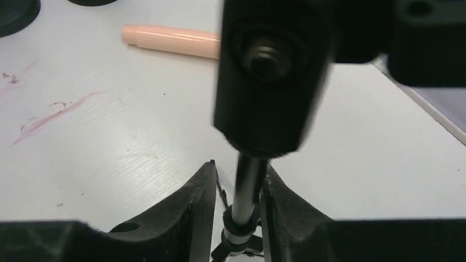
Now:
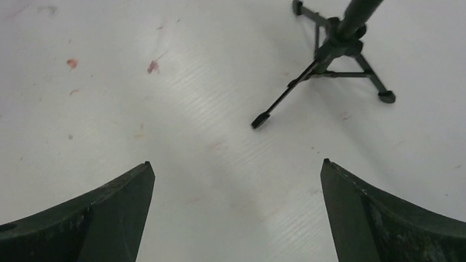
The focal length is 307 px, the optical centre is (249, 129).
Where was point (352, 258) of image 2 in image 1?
on the gripper
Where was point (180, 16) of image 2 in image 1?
[84, 190]
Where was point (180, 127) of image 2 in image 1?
out of view
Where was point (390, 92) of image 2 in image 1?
out of view
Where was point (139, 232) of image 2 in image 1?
on the gripper
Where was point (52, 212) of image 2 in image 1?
on the gripper
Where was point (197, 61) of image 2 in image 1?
hidden
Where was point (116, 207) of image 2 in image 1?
on the gripper
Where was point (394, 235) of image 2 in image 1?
on the gripper
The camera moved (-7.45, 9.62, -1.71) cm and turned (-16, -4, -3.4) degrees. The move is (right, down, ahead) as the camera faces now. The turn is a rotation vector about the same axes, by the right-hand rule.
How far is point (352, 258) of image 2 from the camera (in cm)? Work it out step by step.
In image 1: it moves with the camera, so can't triangulate
Depth ≈ 10.7 cm
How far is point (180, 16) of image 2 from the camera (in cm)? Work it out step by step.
In image 1: (84, 190)
Lens distortion: small
Corrected for the turn = (84, 190) rotated by (16, 4, 3.4) degrees = (112, 94)
Shift in y = 94 - 16 = 78 px
Pixels from centre = 94 - 129 = -35 px
Depth = (focal length * move down - pixels from centre * move ahead) / shift = (307 * 9.62 - (-35) * (-1.71)) / 78 = (2953.34 - 59.85) / 78 = 2893.49 / 78 = 37.1 cm
